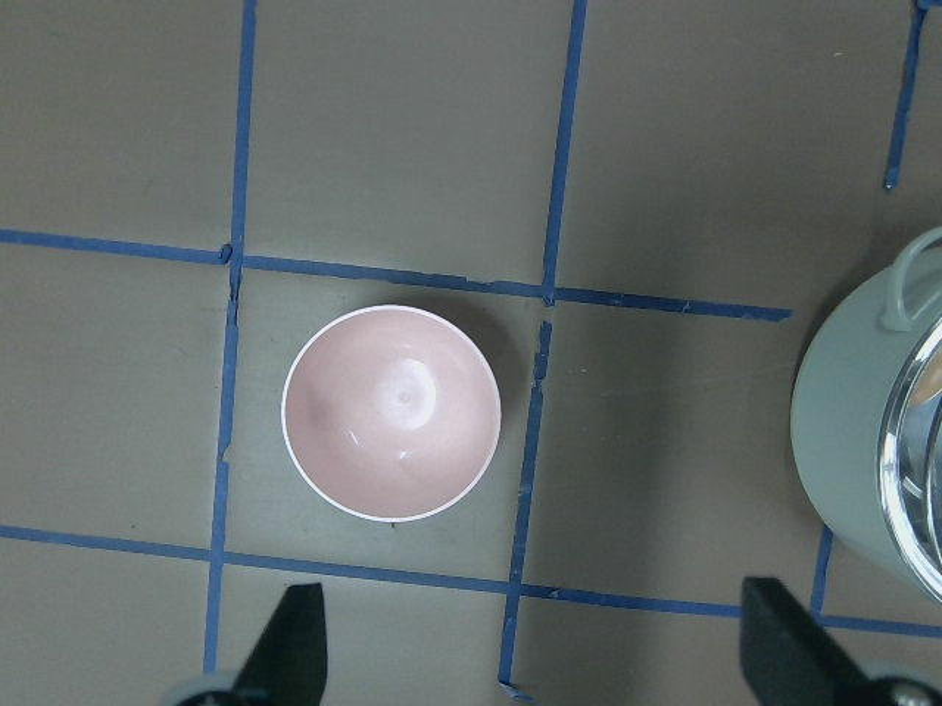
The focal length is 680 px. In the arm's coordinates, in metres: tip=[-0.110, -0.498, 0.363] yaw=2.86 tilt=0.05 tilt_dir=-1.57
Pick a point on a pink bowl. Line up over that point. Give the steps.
Pink bowl: pixel (390, 400)
Going straight down, the gripper lands at: (503, 411)
Gap right in the picture ≈ -0.084 m
Gap up in the picture ≈ 0.001 m
Picture right, in the arm's axes = (cos(yaw), sin(yaw)) = (cos(2.86), sin(2.86)) = (-0.961, 0.278)
Picture up, in the arm's axes = (-sin(yaw), cos(yaw)) = (-0.278, -0.961)
Move = gap right × picture right + gap up × picture up = -0.084 × (-0.961, 0.278) + 0.001 × (-0.278, -0.961) = (0.080, -0.024) m
New position = tip + move = (-0.110, -0.498) + (0.080, -0.024) = (-0.030, -0.522) m
Length of the move = √(0.080² + (-0.024)²) = 0.084 m
Lined up before the move (within 0.02 m)? 0.084 ≥ 0.02, so no
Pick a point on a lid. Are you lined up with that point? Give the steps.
Lid: pixel (917, 491)
Going straight down, the gripper lands at: (503, 411)
Gap right in the picture ≈ 0.247 m
Gap up in the picture ≈ -0.047 m
Picture right, in the arm's axes = (cos(yaw), sin(yaw)) = (cos(2.86), sin(2.86)) = (-0.961, 0.278)
Picture up, in the arm's axes = (-sin(yaw), cos(yaw)) = (-0.278, -0.961)
Move = gap right × picture right + gap up × picture up = 0.247 × (-0.961, 0.278) + (-0.047) × (-0.278, -0.961) = (-0.224, 0.114) m
New position = tip + move = (-0.110, -0.498) + (-0.224, 0.114) = (-0.334, -0.384) m
Length of the move = √((-0.224)² + 0.114²) = 0.251 m
Lined up (within 0.02 m)? 0.251 ≥ 0.02, so no
